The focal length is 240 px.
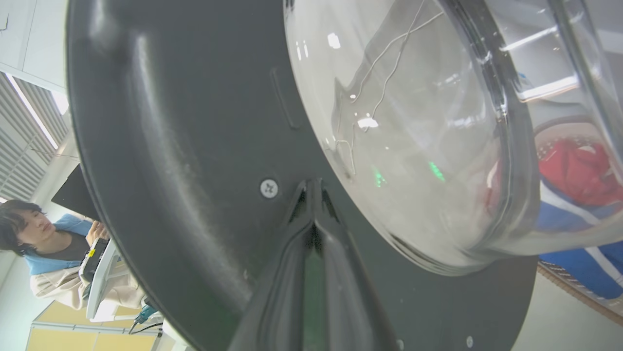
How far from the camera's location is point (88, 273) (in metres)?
1.055
